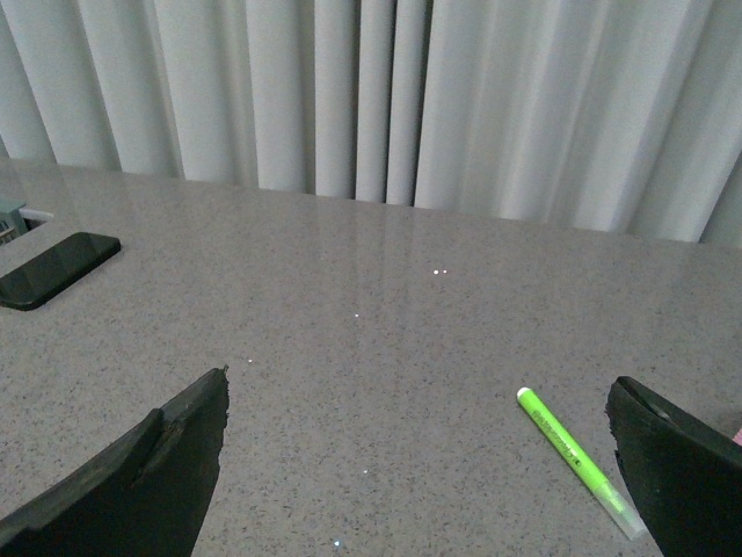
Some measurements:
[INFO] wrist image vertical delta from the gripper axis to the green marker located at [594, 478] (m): 0.217 down
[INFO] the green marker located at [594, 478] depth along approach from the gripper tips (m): 0.139
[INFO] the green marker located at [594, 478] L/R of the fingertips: right
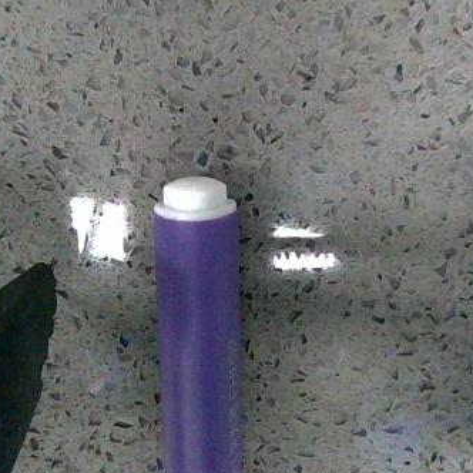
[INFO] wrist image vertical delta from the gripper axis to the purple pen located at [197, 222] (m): 0.010 up
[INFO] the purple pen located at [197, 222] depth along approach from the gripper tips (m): 0.005
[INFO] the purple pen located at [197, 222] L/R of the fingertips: left
